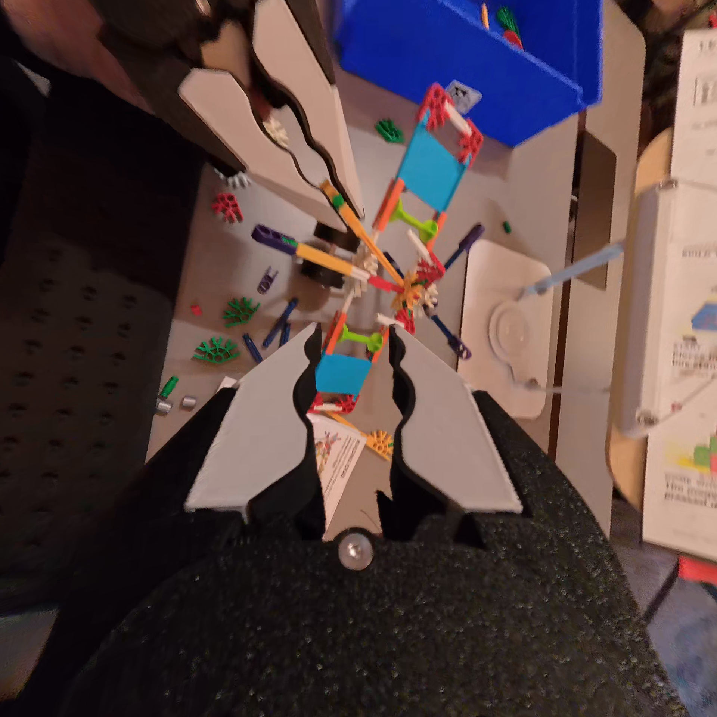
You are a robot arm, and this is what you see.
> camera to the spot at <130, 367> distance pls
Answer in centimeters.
22.4 cm
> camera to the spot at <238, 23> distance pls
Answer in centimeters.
14.9 cm
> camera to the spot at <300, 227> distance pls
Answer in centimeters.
29.9 cm
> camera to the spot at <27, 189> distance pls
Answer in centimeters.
20.3 cm
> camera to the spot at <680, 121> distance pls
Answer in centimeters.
26.0 cm
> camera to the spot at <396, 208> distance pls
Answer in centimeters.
22.7 cm
